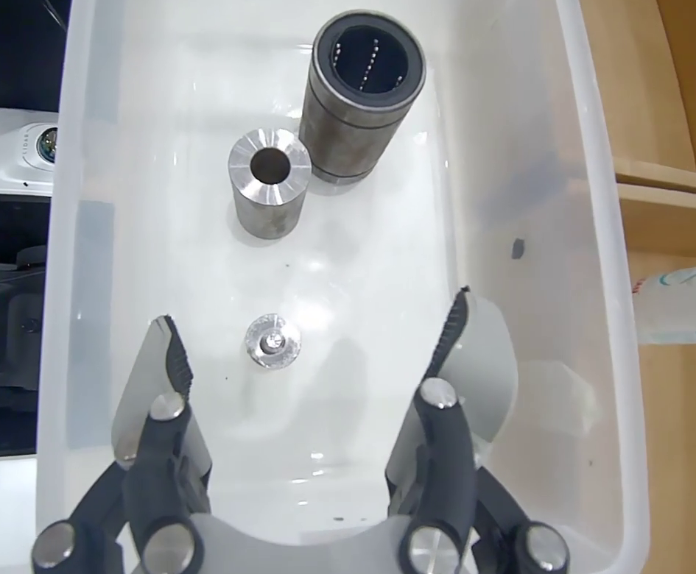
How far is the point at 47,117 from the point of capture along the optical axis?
1.377 ft

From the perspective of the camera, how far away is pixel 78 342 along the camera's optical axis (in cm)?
9.9

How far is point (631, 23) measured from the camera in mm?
298

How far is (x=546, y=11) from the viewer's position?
6.28 inches

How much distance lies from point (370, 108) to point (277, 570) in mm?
161

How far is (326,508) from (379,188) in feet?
0.638

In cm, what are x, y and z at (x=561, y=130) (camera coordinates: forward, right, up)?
(15.3, 8.8, 6.5)

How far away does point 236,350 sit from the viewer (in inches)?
7.61

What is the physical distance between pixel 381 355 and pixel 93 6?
7.84 inches

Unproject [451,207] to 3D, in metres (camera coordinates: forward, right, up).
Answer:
(0.234, 0.065, 0.051)

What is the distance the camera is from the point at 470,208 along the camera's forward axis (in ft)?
0.727

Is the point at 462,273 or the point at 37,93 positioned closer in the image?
the point at 462,273

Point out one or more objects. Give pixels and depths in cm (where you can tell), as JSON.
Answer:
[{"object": "silver bushing", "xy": [269, 190], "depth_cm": 16.0}, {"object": "small silver disc", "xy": [272, 342]}, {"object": "dark linear bearing", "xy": [361, 93], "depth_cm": 15.6}]

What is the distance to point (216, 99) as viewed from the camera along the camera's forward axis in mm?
215

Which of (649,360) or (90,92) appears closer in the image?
(90,92)

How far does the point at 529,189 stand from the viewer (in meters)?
0.172

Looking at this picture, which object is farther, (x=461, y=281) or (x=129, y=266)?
(x=461, y=281)

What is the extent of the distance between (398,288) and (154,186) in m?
0.157
